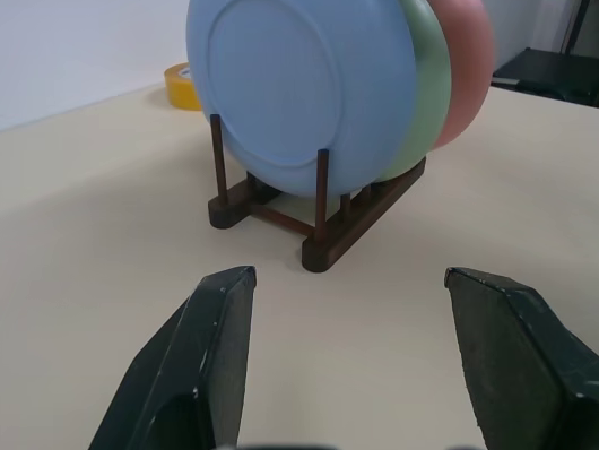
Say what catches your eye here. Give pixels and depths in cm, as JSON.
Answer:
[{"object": "small dark-brown wooden peg rack", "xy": [322, 245], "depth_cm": 32.4}]

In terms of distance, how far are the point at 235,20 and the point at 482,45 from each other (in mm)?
194

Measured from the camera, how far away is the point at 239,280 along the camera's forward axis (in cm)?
8.4

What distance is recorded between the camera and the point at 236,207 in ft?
1.22

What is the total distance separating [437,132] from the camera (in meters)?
0.34

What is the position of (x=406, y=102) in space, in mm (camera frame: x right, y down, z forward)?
(64, -73, 270)

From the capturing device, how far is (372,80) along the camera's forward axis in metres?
0.26

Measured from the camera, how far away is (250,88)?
30.4 cm

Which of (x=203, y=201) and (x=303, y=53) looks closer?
(x=303, y=53)

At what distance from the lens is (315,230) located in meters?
0.33

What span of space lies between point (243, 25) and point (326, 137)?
84 mm

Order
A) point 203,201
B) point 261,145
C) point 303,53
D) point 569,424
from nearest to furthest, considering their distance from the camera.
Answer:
point 569,424 < point 303,53 < point 261,145 < point 203,201

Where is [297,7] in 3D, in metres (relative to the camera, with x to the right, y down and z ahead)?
(-0.001, -0.119, 0.250)

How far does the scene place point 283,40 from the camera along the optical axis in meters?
0.27

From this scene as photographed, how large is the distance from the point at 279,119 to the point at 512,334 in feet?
0.83

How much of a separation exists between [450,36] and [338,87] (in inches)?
5.47

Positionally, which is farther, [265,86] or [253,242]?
[253,242]

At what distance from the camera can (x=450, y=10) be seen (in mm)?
338
